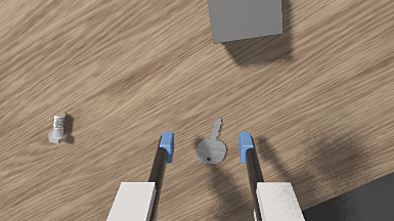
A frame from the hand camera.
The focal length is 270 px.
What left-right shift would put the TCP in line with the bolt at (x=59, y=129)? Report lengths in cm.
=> 12.3 centimetres left
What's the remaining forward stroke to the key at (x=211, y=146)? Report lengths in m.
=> Roughly 0.038 metres
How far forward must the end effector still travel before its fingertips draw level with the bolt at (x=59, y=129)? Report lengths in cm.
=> Roughly 2.9 centimetres
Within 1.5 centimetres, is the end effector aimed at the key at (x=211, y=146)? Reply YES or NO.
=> NO
